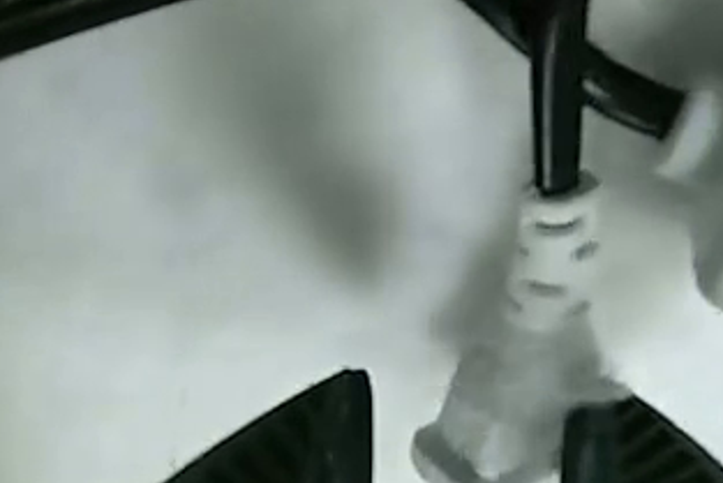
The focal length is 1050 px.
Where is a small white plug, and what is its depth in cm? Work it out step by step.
Position in the image: (488, 454)
Opposite edges: (467, 350), (582, 403)
Size in pixels = √((582 - 467)² + (403 - 350)²) = 127 px
Physical size ≈ 1.5 cm
Distance = focal length · physical size / size in pixels = 1050 · 1.5 / 127 = 12.4 cm
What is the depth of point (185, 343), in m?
0.133
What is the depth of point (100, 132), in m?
0.119
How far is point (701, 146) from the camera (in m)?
0.108
